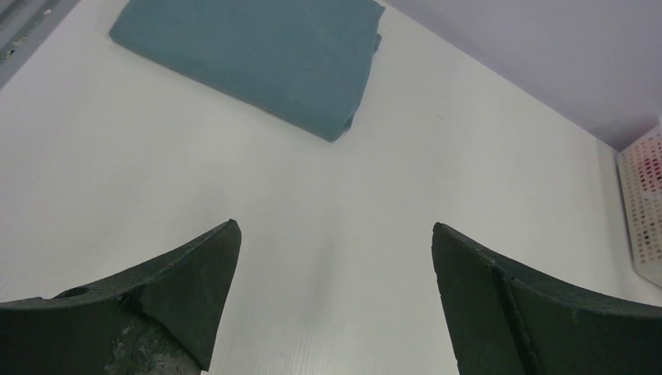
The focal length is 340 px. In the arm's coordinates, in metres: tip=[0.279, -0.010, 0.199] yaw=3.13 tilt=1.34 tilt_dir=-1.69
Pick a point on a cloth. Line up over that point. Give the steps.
Cloth: at (281, 52)
Where the gripper would land: (248, 286)
Offset right in the image ≈ 0.002 m
Offset up in the image ≈ 0.253 m
Image right, in the arm's axes = (cos(yaw), sin(yaw)) = (cos(3.13), sin(3.13)) = (-1.000, 0.012)
Image up, in the arm's axes = (-sin(yaw), cos(yaw)) = (-0.012, -1.000)
Move = offset right × image right + offset up × image up = 0.002 × (-1.000, 0.012) + 0.253 × (-0.012, -1.000) = (-0.005, -0.253) m
Target = tip + move = (0.279, -0.010) + (-0.005, -0.253) = (0.274, -0.263) m
Distance to move = √((-0.005)² + (-0.253)²) = 0.253 m
Lined up already (within 0.02 m)? 0.253 ≥ 0.02, so no
